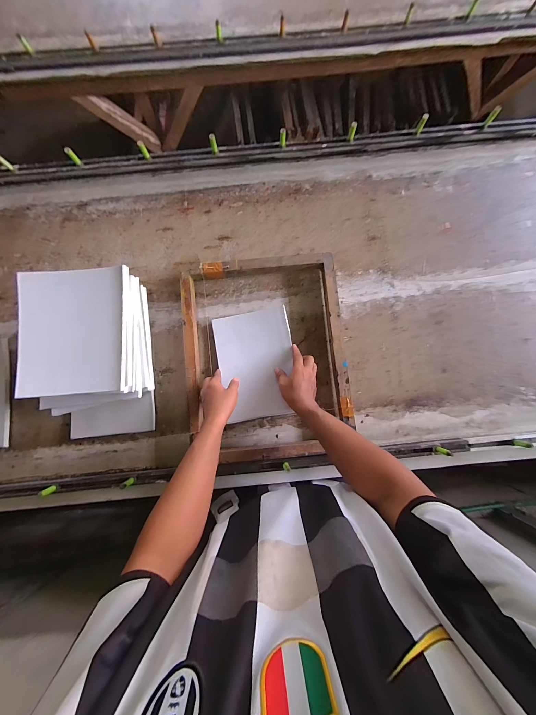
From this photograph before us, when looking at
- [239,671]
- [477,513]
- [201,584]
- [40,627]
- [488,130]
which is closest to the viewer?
[239,671]

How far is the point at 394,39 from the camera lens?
0.766 metres

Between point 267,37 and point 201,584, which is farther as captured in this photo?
point 267,37

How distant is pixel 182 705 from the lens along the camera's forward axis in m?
0.193

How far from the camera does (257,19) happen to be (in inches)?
31.00

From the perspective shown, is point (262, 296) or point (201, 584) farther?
point (262, 296)

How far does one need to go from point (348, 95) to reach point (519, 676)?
5.660 ft

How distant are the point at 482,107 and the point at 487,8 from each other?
28.5cm

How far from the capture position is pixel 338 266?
0.720 meters

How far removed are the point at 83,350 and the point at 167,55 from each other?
2.923 ft

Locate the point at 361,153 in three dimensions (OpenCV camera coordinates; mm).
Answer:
(259, -564, 724)

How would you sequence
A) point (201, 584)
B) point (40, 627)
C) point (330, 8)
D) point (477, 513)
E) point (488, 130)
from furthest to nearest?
point (477, 513), point (330, 8), point (488, 130), point (40, 627), point (201, 584)

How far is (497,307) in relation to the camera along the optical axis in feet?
2.258

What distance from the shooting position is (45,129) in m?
1.576

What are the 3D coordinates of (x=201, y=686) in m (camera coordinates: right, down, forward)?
(-0.051, 0.253, 0.202)

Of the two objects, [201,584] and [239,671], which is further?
[201,584]

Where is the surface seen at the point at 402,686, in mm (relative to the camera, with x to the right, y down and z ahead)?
(92, 225, 180)

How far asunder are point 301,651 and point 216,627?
80 millimetres

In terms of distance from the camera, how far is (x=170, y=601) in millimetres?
294

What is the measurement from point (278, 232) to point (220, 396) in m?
0.484

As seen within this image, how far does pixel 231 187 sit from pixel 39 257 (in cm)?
56.3

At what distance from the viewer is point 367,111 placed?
117.4cm

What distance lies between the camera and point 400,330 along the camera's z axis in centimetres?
69.3
